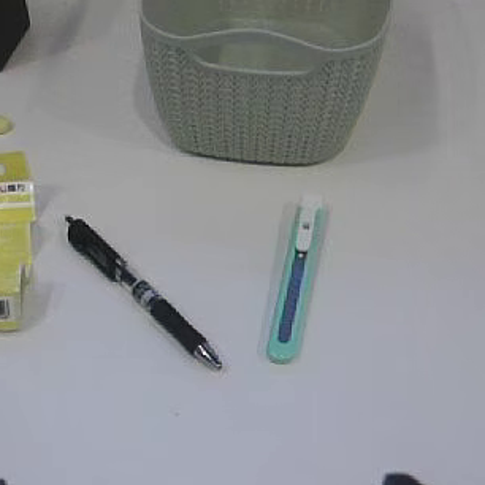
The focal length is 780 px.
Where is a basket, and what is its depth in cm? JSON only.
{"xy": [262, 72], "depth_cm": 44.9}
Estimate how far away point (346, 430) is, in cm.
38.9
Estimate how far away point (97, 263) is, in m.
0.46
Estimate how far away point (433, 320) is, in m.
0.43
